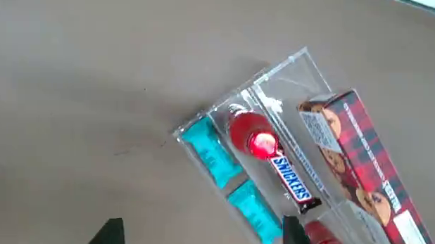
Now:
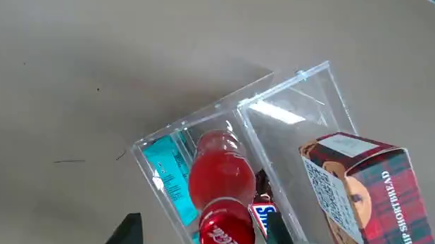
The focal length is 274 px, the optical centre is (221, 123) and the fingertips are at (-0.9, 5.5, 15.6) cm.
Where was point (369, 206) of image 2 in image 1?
[339, 124]
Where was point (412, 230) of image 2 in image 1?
[366, 136]
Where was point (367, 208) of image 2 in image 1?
[338, 126]
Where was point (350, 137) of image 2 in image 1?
[325, 92]
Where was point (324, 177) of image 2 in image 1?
[313, 118]
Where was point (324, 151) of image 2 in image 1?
[311, 103]
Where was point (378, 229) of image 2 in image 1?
[346, 137]
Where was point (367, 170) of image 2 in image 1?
[334, 105]
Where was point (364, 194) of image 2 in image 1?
[335, 118]
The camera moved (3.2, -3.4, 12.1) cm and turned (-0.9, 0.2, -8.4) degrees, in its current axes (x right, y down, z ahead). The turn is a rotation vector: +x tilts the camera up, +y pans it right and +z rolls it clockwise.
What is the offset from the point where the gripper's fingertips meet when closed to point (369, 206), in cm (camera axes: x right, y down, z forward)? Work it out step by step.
Same point in image 1: (339, 124)
Lens distortion: small
With the camera's turn undone = (339, 124) rotated by (0.9, -0.2, 8.4) degrees = (337, 137)
Disparity in y = 137 - 206 = -69 px
Pixels from centre = 137 - 123 = 14 px
Depth = (focal length * move down - pixels from centre * move ahead) / disparity = (274 * (-3.4) - 14 * 12.1) / (-69) = (-931.6 - 169.4) / (-69) = -1101 / (-69) = 16.0 cm
Right of the camera = (x - centre x) * depth / focal length = (369 - 221) * 16.0 / 274 = 8.6 cm
Down from the camera = (y - centre y) * depth / focal length = (206 - 123) * 16.0 / 274 = 4.8 cm
Offset = (right, down, depth) - fingertips = (8.6, 4.8, 16.0) - (-0.9, 5.5, 15.6) = (9.5, -0.7, 0.4) cm
Between the fingers? no
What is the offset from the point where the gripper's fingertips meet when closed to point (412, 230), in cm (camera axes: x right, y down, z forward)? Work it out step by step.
Same point in image 1: (366, 136)
Lens distortion: small
With the camera's turn undone = (366, 136) rotated by (0.9, -0.2, 8.4) degrees = (361, 153)
Disparity in y = 153 - 230 = -77 px
Pixels from centre = 153 - 123 = 30 px
Depth = (focal length * move down - pixels from centre * move ahead) / disparity = (274 * (-3.4) - 30 * 12.1) / (-77) = (-931.6 - 363) / (-77) = -1294.6 / (-77) = 16.8 cm
Right of the camera ~ 11.8 cm
Down from the camera ~ 6.7 cm
Offset = (right, down, depth) - fingertips = (11.8, 6.7, 16.8) - (-0.9, 5.5, 15.6) = (12.7, 1.2, 1.2) cm
Between the fingers? no
